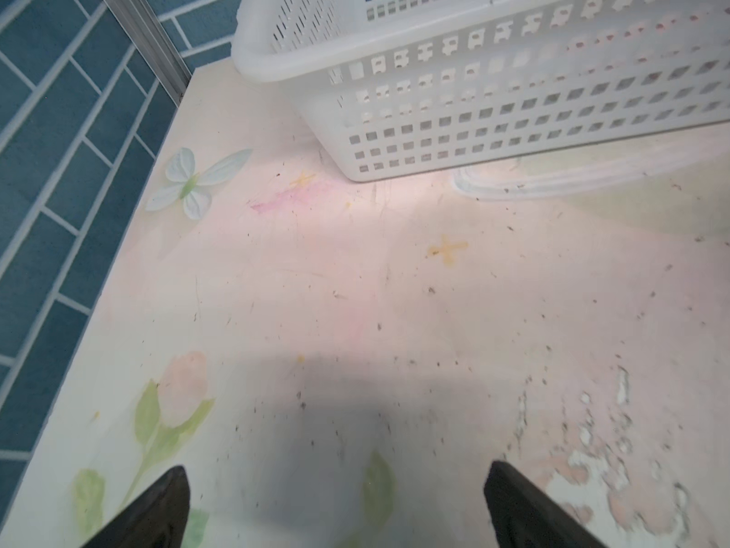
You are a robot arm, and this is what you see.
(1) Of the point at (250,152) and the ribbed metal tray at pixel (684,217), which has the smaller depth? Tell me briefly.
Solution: There isn't a ribbed metal tray in this view.
(2) Report the depth value at the point at (568,402). Answer in a sentence.
Solution: From the lens, the point at (568,402) is about 6.0 in away.
(3) Give me the range from the camera to the point at (435,186). Answer in a sentence.
Solution: The z-distance from the camera to the point at (435,186) is 9.1 in.
(4) depth of the white perforated basket at pixel (527,119)
Answer in a sentence.
Solution: From where the picture was taken, the white perforated basket at pixel (527,119) is about 7.7 in away.
